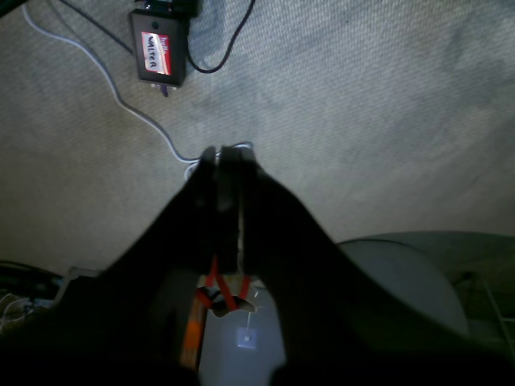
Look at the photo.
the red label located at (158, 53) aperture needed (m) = 0.054
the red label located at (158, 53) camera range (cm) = 56.3
